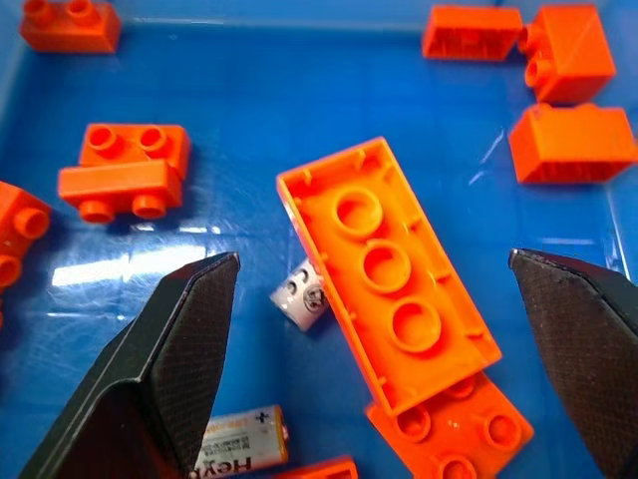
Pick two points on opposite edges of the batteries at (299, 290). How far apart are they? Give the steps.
Actual size ≈ 1.5 cm
Endpoints: (287, 277), (323, 314)
Size in pixels = √((323 − 287)² + (314 − 277)²) = 52 px
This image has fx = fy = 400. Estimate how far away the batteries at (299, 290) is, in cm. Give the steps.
Distance = focal length × actual size / size in pixels = 400 × 1.5 / 52 = 11.5 cm
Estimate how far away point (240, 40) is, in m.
0.160
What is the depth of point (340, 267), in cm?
10.7
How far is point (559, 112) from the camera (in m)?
0.131
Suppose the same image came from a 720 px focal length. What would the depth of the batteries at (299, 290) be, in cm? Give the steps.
Distance = focal length × actual size / size in pixels = 720 × 1.5 / 52 = 20.8 cm
